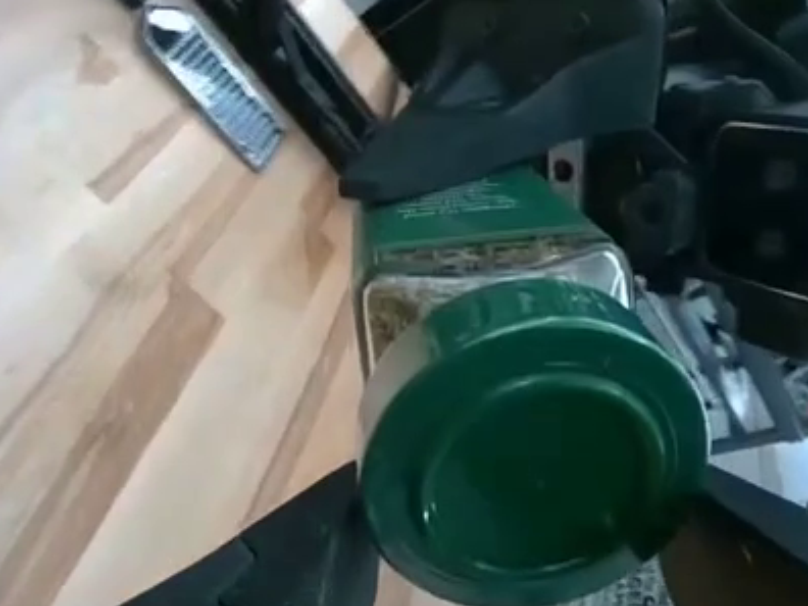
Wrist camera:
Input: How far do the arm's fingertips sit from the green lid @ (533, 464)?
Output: 2.6 centimetres.
